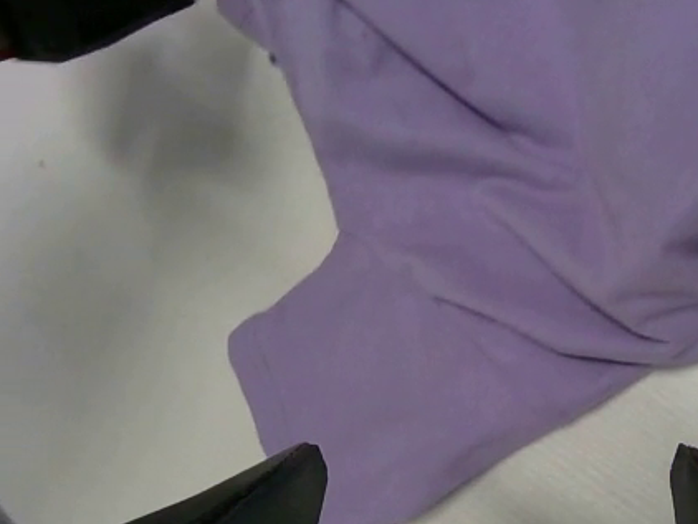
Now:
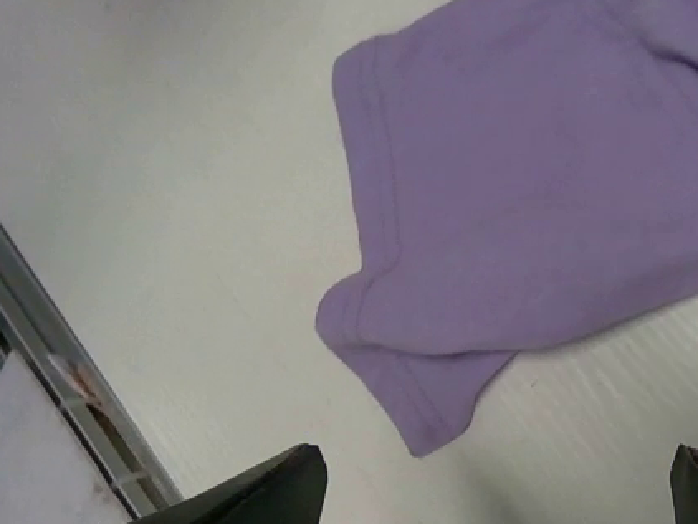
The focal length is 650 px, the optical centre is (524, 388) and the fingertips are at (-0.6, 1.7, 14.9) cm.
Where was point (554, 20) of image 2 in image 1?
[367, 286]
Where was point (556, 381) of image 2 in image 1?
out of view
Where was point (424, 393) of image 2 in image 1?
out of view
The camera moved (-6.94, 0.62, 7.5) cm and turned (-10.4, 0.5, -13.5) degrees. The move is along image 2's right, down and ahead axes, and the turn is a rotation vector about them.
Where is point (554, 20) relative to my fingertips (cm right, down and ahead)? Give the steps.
Same point in image 1: (367, 286)
Lens distortion: small
Without the rotation = (367, 286) rotated by (10.4, -0.5, 13.5) degrees = (397, 124)
Disparity in x = 397 - 554 = -157 px
Pixels from centre = 397 - 524 = -127 px
Depth = (focal length * move right - pixels from centre * move ahead) / disparity = (650 * (-6.94) - (-127) * 7.5) / (-157) = (-4511 - (-952.5)) / (-157) = -3558.5 / (-157) = 22.7 cm
Right of the camera ~ 1.1 cm
Down from the camera ~ -13.0 cm
Offset = (right, down, depth) - fingertips = (1.1, -13.0, 22.7) - (-0.6, 1.7, 14.9) = (1.7, -14.7, 7.8) cm
Between the fingers? no
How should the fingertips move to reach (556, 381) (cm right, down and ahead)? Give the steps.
Same point in image 1: out of view, so can't triangulate
Depth by eye ~ 23.4 cm
Right of the camera = (x - centre x) * depth / focal length = (556 - 524) * 23.4 / 650 = 1.2 cm
Down from the camera = (y - centre y) * depth / focal length = (381 - 388) * 23.4 / 650 = -0.3 cm
Offset = (right, down, depth) - fingertips = (1.2, -0.3, 23.4) - (-0.6, 1.7, 14.9) = (1.8, -2.0, 8.5) cm
Between the fingers? no
